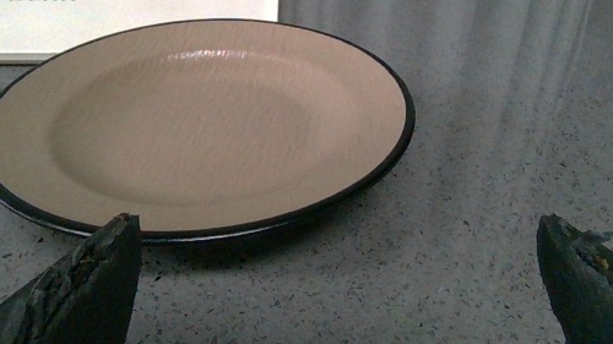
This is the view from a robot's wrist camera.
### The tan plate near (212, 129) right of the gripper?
No

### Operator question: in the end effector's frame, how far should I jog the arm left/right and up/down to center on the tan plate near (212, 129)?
2.1 in to the left, then 3.3 in down

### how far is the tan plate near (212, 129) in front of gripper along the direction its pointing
Roughly 6.9 in

